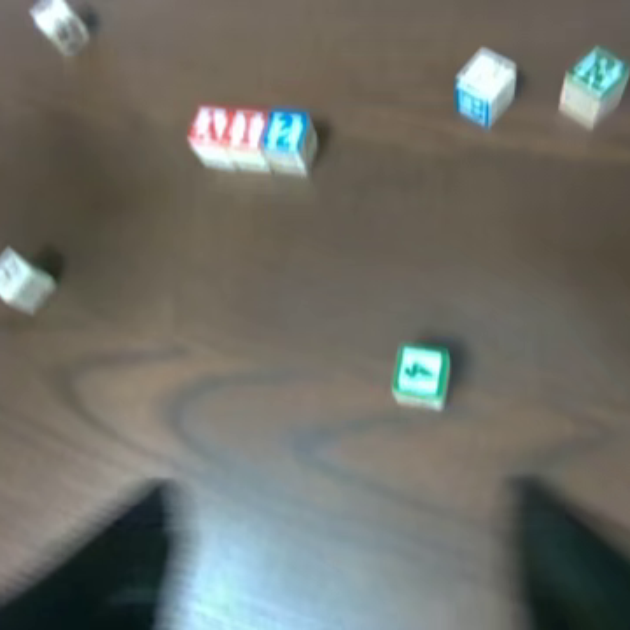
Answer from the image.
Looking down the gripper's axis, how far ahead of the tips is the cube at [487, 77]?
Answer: Roughly 345 mm
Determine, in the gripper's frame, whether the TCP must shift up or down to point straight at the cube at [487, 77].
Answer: Up
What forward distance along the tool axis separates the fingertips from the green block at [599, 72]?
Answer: Roughly 329 mm
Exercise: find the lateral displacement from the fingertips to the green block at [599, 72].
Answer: Right: 169 mm
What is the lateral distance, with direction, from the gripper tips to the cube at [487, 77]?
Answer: Right: 100 mm
